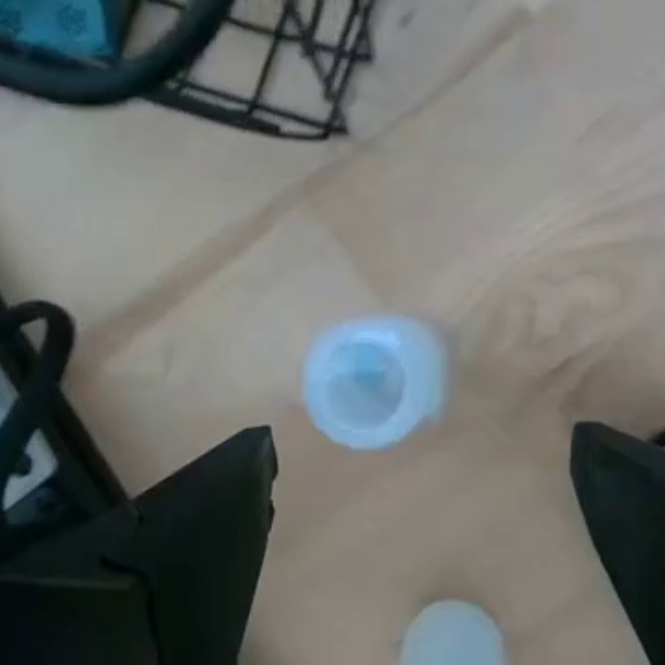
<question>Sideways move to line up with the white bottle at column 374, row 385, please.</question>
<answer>left by 0.9 centimeters</answer>
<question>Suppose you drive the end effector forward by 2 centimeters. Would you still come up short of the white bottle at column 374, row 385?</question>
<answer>yes</answer>
